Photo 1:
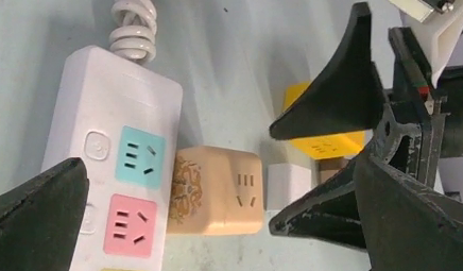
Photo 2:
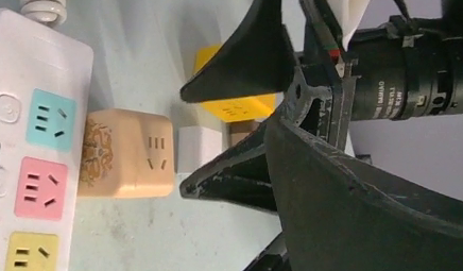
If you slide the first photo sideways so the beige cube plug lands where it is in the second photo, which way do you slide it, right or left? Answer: left
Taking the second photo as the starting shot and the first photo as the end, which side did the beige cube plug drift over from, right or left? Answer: left
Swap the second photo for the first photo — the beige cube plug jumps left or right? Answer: right
